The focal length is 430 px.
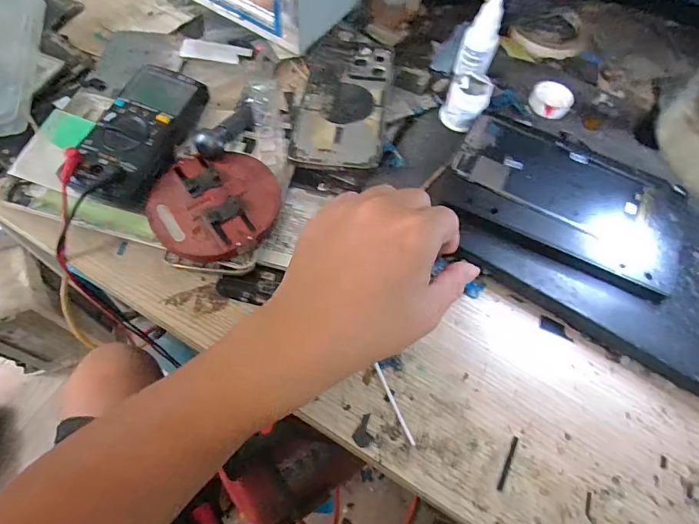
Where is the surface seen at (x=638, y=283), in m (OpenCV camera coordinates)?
(0.209, 0.016, 0.311)

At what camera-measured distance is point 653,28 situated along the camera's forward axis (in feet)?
1.532

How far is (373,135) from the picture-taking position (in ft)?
1.204

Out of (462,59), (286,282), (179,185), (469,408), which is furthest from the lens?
(462,59)

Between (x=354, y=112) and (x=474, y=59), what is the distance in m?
0.124

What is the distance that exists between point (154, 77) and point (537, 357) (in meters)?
0.373

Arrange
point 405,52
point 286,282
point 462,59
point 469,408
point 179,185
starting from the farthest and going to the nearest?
point 405,52 > point 462,59 > point 179,185 > point 469,408 > point 286,282

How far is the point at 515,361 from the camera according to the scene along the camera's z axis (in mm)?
317

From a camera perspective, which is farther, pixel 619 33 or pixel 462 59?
pixel 619 33

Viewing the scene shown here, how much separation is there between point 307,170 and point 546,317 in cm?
22.4

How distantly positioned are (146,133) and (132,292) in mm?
123

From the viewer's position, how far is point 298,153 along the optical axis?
35.8cm

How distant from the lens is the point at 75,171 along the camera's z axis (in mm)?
314

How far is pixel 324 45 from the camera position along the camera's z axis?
1.419 feet

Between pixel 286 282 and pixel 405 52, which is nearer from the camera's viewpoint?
pixel 286 282

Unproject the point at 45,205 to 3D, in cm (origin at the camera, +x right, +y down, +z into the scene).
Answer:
(-23.4, -4.4, 32.9)

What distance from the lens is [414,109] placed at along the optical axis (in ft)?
1.264

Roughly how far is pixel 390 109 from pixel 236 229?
7.04 inches

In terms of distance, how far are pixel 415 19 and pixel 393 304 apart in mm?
378

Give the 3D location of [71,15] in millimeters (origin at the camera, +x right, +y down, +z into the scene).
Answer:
(-287, -255, 442)

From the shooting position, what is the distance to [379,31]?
1.522ft

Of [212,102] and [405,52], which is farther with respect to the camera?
[405,52]

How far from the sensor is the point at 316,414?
29.0cm
